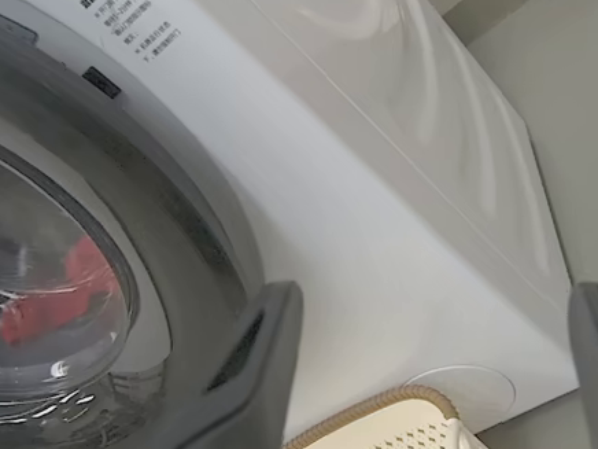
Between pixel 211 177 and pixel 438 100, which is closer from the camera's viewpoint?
pixel 211 177

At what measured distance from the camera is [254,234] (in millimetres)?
471

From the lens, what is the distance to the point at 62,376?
1.996 feet

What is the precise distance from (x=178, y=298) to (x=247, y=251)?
5.4cm

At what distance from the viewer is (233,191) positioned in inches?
17.71

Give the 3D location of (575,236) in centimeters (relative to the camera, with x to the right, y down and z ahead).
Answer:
(29.4, 1.5, 68.1)

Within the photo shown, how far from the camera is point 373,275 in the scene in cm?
49.1

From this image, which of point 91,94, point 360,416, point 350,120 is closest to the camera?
point 91,94

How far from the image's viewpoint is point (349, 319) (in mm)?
524

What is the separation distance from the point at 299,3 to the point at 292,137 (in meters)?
0.11

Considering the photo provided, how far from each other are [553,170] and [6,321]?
0.60 m

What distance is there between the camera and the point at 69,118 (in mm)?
369

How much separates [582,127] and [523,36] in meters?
0.29

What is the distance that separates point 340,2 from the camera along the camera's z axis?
0.53 m

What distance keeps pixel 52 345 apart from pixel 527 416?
42.9 cm

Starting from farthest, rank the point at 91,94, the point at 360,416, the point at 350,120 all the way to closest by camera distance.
the point at 360,416, the point at 350,120, the point at 91,94

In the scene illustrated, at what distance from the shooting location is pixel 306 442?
24.47 inches

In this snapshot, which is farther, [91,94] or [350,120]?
[350,120]

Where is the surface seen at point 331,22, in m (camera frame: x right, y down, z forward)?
(0.025, -0.150, 0.496)

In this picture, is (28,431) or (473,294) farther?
(28,431)

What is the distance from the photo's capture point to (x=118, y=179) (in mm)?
396

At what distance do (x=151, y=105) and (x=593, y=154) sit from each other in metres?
0.53

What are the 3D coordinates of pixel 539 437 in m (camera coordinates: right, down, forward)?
(0.215, 0.191, 0.581)
